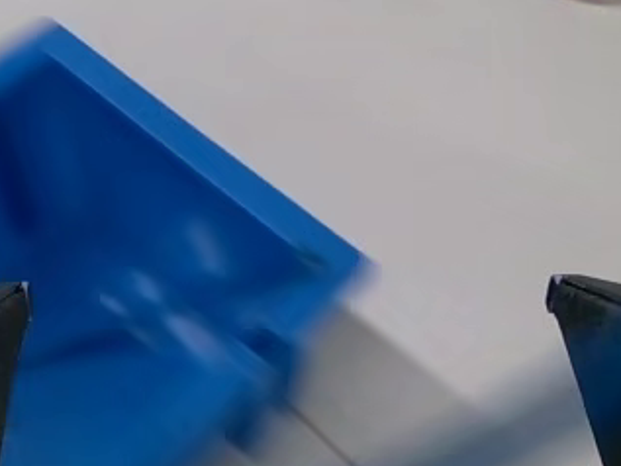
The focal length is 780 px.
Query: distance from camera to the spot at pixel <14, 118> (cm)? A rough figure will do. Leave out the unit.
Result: 21
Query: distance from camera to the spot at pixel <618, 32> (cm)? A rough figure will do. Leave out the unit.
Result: 37
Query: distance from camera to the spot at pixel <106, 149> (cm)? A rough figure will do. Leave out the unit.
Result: 22
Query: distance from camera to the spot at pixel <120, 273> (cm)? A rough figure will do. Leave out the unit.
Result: 26
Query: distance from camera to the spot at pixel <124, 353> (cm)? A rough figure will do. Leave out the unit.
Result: 25
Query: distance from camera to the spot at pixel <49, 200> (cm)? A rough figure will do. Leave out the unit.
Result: 24
